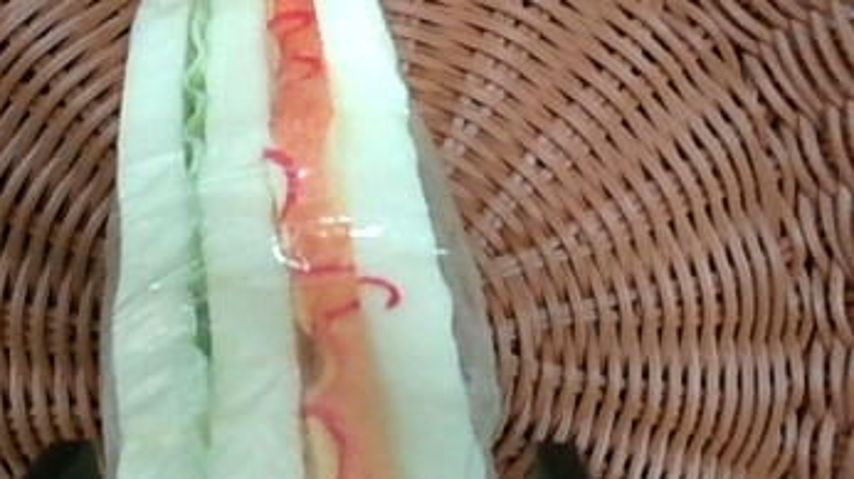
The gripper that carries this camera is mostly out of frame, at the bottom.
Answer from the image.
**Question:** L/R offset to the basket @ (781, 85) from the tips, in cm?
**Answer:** 10.0 cm right

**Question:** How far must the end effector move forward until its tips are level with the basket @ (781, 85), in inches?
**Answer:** About 2.4 in

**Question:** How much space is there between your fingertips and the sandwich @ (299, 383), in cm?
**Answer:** About 4.2 cm

